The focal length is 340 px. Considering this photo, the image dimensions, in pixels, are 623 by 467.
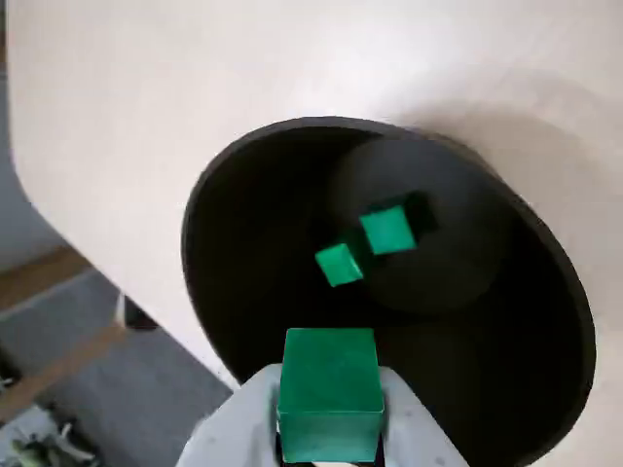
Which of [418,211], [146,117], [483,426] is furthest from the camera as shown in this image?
[146,117]

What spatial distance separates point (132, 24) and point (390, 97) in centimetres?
19.1

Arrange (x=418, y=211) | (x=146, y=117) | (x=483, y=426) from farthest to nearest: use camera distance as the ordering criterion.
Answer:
(x=146, y=117), (x=418, y=211), (x=483, y=426)

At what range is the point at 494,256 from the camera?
0.167 metres

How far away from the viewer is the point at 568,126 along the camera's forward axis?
131 mm

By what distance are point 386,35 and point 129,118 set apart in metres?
0.209

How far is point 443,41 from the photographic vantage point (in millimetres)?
141

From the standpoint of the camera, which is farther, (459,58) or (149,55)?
(149,55)

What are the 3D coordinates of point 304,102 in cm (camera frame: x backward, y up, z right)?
(-18.1, 8.2, 1.1)

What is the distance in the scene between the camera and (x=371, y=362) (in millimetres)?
93

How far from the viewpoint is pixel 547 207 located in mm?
143

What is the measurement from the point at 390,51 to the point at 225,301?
0.140m

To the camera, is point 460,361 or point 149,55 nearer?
point 460,361

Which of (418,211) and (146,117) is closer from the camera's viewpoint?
(418,211)

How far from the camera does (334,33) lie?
6.35 inches

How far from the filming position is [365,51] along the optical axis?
0.157 meters

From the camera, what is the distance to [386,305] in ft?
0.678

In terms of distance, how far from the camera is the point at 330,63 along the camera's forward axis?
0.167m

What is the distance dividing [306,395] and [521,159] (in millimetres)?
133

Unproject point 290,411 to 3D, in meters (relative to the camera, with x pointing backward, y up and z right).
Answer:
(-0.083, -0.038, 0.002)

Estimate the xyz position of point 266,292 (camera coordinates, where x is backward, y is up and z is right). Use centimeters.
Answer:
(-19.5, -2.1, -1.0)

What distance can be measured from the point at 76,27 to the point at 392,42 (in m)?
0.252
